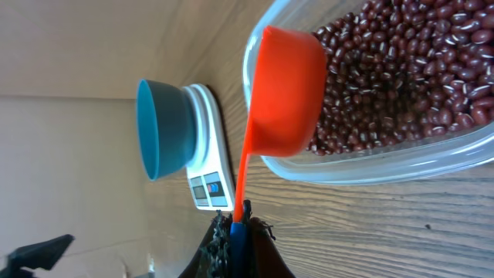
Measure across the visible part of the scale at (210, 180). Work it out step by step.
True size ~ 21.0 cm
Opposite edges: (192, 84), (215, 209)
Apparent size = sqrt((215 - 192)**2 + (209 - 84)**2) = 127 px
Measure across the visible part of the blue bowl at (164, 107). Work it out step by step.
True size ~ 13.6 cm
Opposite edges: (161, 83), (170, 172)
Apparent size = sqrt((170 - 161)**2 + (172 - 83)**2) = 89 px
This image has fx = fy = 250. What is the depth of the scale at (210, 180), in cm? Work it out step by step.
Distance from the camera = focal length * true size / apparent size = 250 * 21.0 / 127 = 41.3 cm
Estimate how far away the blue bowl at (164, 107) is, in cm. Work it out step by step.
Distance from the camera = focal length * true size / apparent size = 250 * 13.6 / 89 = 38.2 cm
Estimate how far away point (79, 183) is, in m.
0.99
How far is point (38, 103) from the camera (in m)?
0.94
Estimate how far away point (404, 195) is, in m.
0.17
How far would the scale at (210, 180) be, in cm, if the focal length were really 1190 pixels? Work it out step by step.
Distance from the camera = focal length * true size / apparent size = 1190 * 21.0 / 127 = 196.8 cm
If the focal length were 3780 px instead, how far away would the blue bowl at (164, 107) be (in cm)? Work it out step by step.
Distance from the camera = focal length * true size / apparent size = 3780 * 13.6 / 89 = 577.6 cm
